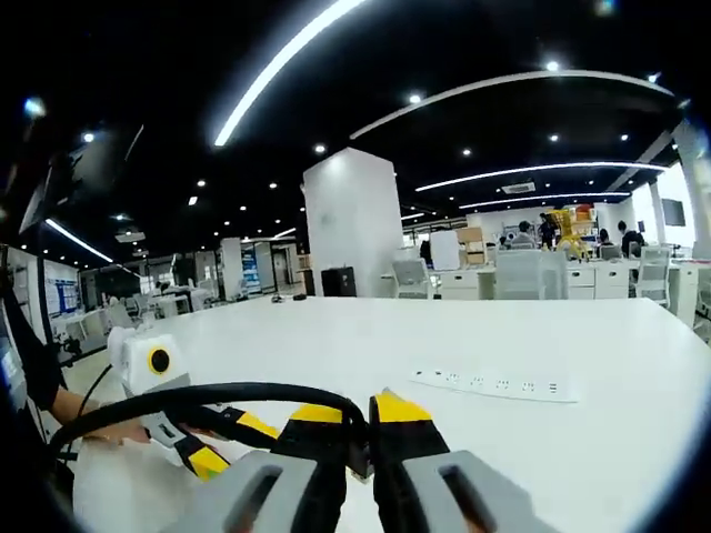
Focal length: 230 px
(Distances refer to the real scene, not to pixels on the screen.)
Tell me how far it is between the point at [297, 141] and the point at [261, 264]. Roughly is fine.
about 3.3 m
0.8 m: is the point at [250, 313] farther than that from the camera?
yes
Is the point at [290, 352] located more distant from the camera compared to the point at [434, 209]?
no
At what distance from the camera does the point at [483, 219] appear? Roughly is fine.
about 5.1 m
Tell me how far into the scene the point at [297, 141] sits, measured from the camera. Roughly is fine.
about 3.0 m
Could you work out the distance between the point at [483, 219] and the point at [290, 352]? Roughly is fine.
about 5.9 m
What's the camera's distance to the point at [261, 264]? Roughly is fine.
about 5.4 m
